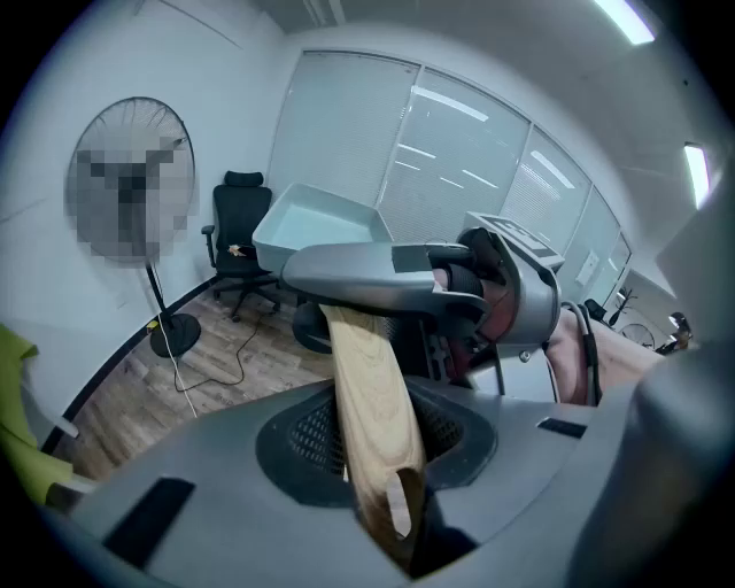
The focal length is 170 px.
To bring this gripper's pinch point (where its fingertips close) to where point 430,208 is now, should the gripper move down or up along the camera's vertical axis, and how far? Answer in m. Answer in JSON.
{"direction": "up", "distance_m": 0.769}

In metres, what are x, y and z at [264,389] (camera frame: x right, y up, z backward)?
(-0.603, -0.569, -0.840)

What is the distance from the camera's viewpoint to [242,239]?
4.164 ft

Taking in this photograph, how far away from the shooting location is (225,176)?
102.3 centimetres

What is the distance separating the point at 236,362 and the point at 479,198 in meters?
2.234

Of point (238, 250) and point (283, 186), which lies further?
point (283, 186)

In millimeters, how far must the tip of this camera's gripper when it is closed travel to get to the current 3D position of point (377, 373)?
34

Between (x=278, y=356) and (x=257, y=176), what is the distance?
1.513m

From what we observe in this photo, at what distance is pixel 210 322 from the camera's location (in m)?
1.042

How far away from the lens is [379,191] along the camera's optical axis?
1.327 m

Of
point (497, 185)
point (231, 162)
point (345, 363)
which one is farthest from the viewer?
point (497, 185)

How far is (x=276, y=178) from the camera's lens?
130.1cm

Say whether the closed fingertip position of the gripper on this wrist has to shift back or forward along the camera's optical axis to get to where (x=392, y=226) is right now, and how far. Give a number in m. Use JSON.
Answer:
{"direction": "forward", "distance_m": 1.350}

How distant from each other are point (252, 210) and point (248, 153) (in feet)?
1.718

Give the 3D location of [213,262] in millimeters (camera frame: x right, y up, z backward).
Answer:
(-1149, 220, -1019)

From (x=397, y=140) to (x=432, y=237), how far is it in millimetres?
865

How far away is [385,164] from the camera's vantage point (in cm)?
122.4

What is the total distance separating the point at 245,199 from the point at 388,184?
1.224m

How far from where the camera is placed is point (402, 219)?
1.423 meters

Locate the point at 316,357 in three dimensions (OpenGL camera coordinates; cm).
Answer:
(-36.6, -46.1, -114.4)

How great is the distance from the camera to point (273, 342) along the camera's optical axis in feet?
3.699

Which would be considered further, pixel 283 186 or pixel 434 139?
pixel 283 186

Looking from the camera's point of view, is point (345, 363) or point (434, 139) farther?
point (434, 139)

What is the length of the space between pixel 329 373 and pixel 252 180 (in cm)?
169.6

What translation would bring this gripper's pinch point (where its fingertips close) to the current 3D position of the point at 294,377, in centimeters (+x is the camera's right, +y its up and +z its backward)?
(-47.2, -48.2, -86.6)

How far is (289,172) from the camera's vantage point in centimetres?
127.7

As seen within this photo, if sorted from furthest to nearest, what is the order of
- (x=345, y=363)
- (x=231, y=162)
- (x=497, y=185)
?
(x=497, y=185) > (x=231, y=162) > (x=345, y=363)
